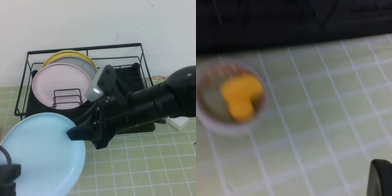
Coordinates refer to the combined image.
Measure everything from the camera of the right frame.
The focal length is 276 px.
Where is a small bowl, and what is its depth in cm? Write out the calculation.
Position in the image: (226, 101)
Endpoints: (228, 58), (228, 135)
Apparent size = 135 - 58 = 77 px
Actual size ≈ 10.5 cm
Depth = focal length · actual size / apparent size = 276 · 10.5 / 77 = 37.6 cm
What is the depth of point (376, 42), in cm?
52.6
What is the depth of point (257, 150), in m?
0.35
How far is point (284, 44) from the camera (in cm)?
42.0
